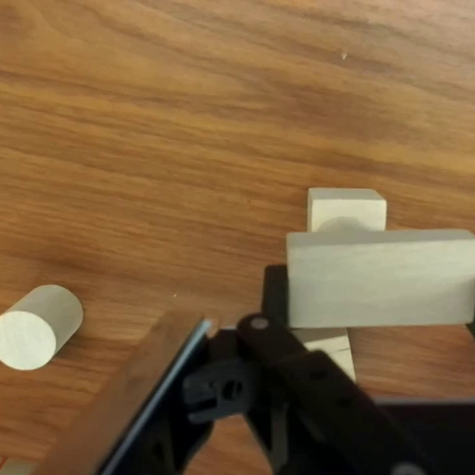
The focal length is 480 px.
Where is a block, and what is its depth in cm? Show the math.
Location: (392, 278)
Edge pixels: (383, 232), (386, 325)
Size in the image = sqrt((386 - 383)^2 + (325 - 232)^2) = 93 px
Real size ≈ 3.0 cm
Depth = focal length * real size / size in the image = 480 * 3.0 / 93 = 15.5 cm
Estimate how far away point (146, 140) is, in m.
0.221
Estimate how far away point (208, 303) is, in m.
0.245
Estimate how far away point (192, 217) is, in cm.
23.2
